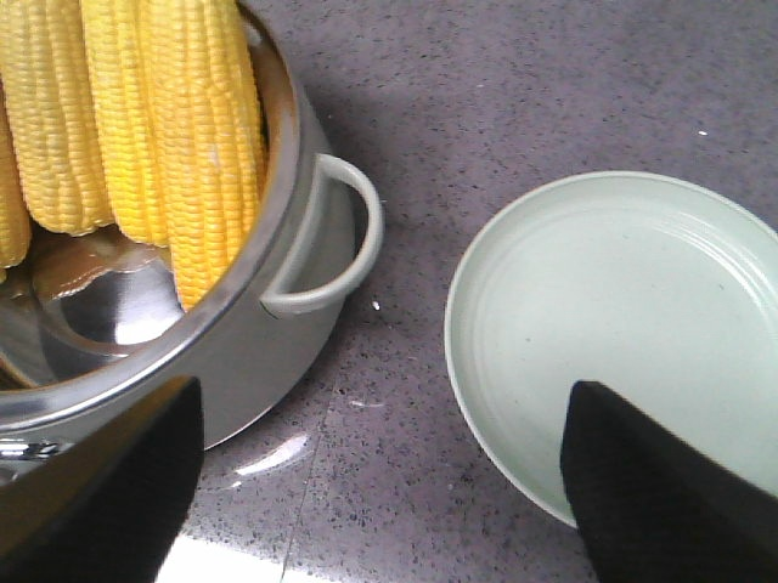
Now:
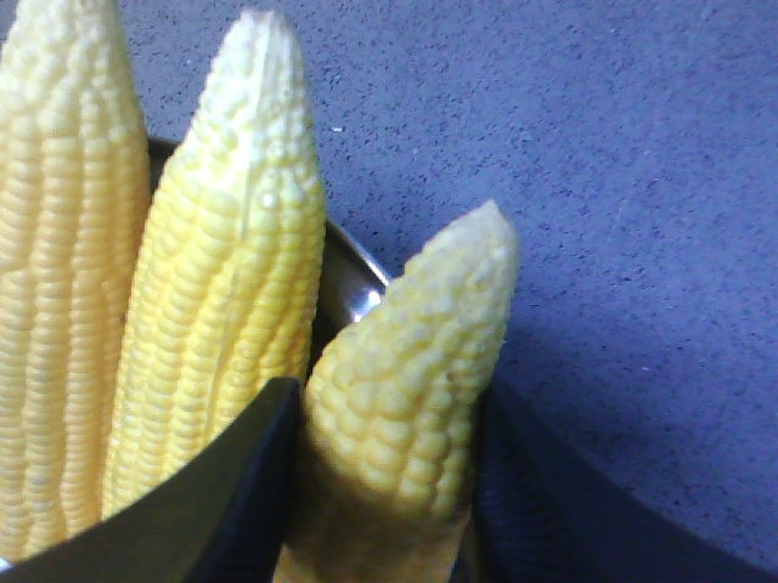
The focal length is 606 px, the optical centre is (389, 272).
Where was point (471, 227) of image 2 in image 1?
out of view
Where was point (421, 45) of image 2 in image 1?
out of view
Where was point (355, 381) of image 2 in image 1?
out of view
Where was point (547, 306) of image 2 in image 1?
[388, 81]
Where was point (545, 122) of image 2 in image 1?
out of view
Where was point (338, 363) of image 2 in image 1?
out of view
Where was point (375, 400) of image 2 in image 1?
out of view
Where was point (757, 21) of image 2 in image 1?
out of view
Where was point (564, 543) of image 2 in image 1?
on the gripper
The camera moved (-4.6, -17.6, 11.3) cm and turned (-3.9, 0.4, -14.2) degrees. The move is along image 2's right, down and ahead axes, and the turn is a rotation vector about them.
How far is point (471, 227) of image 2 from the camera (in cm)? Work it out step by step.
Same point in image 1: out of view, so can't triangulate
Depth ≈ 10.8 cm
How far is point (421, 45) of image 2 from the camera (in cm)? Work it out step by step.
Same point in image 1: out of view, so can't triangulate
Depth ≈ 35.6 cm
